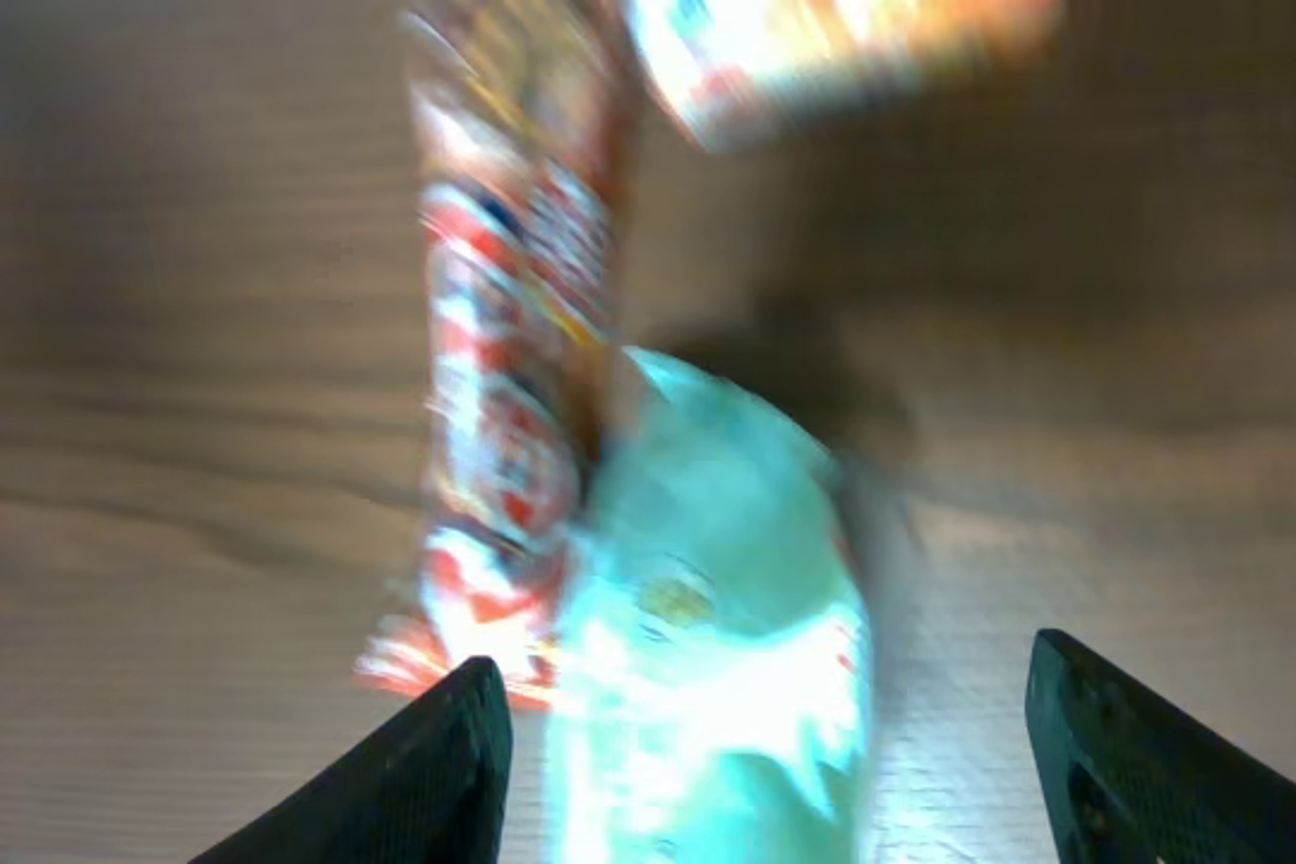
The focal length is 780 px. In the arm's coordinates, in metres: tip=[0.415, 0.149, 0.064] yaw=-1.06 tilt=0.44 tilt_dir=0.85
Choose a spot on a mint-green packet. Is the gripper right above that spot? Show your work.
Mint-green packet: at (706, 613)
Spot straight below the gripper: (784, 626)
Offset right in the image ≈ -0.012 m
Offset up in the image ≈ 0.002 m
Image right, in the arm's axes = (cos(yaw), sin(yaw)) = (cos(-1.06), sin(-1.06)) = (0.489, -0.872)
Image up, in the arm's axes = (-sin(yaw), cos(yaw)) = (0.872, 0.489)
Move = offset right * image right + offset up * image up = -0.012 * (0.489, -0.872) + 0.002 * (0.872, 0.489) = (-0.004, 0.011) m
Goal = tip + move = (0.415, 0.149) + (-0.004, 0.011) = (0.411, 0.160) m
Distance to move = sqrt((-0.004)^2 + 0.011^2) = 0.012 m
Lined up (within 0.02 m)? 0.012 < 0.02, so yes
